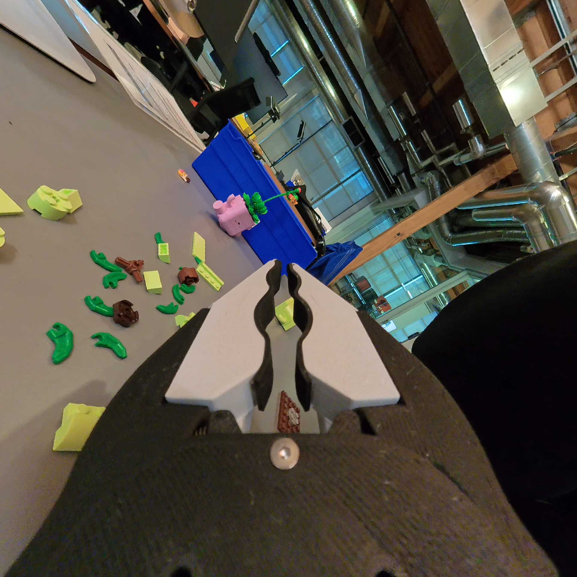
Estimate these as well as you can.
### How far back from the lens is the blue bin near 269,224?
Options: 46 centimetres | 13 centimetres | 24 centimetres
46 centimetres

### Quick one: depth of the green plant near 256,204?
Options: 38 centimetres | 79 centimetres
38 centimetres

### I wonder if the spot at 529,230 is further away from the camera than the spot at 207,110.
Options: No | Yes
Yes

